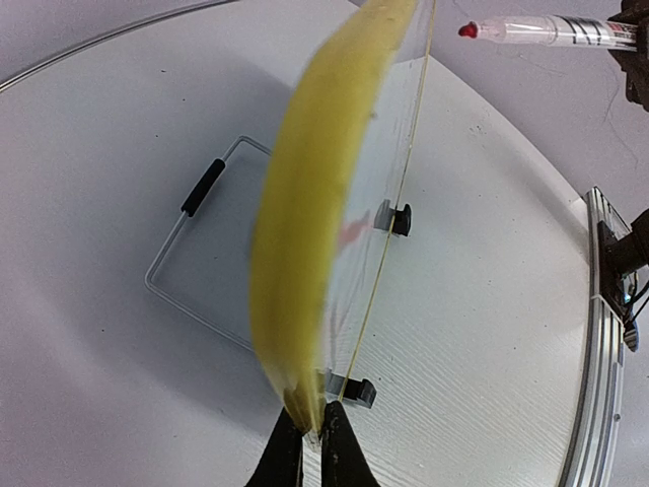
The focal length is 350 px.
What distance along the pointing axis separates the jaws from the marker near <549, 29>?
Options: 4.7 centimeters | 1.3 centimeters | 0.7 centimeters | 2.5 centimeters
2.5 centimeters
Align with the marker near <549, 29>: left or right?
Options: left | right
right
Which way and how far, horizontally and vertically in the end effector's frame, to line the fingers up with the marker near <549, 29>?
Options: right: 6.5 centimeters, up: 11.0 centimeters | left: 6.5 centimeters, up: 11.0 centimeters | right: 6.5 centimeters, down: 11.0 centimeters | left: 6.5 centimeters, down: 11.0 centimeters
right: 6.5 centimeters, up: 11.0 centimeters
